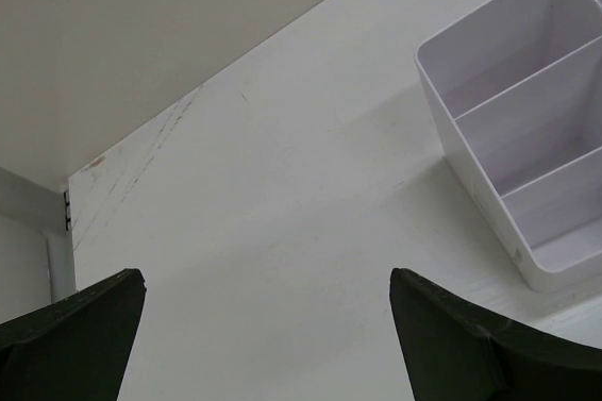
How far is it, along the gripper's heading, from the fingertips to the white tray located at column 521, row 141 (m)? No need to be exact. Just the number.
0.15
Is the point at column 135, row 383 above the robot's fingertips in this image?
no
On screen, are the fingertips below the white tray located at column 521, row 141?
yes
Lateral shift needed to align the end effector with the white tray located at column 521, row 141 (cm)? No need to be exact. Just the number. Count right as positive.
+18
